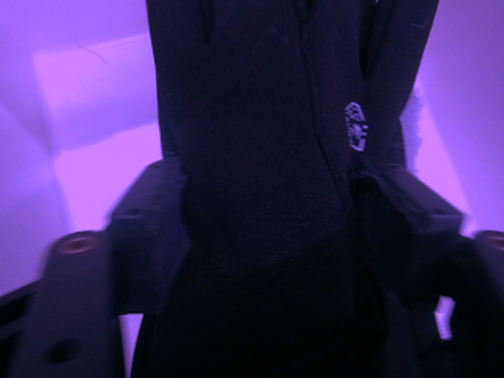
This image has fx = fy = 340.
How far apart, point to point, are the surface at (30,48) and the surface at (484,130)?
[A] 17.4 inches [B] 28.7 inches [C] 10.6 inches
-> C
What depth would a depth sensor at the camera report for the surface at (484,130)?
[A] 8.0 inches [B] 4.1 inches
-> A
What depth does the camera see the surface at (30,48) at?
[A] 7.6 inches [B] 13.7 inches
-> A
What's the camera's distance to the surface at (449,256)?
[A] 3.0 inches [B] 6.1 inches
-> A
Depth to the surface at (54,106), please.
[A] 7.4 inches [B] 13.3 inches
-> A
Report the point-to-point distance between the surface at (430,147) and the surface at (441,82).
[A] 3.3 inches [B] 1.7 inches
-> B
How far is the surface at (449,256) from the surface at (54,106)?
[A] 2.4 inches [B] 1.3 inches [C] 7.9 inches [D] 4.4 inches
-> C
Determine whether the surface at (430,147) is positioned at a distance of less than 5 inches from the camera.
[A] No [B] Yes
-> A
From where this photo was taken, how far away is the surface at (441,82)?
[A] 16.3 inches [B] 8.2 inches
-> B
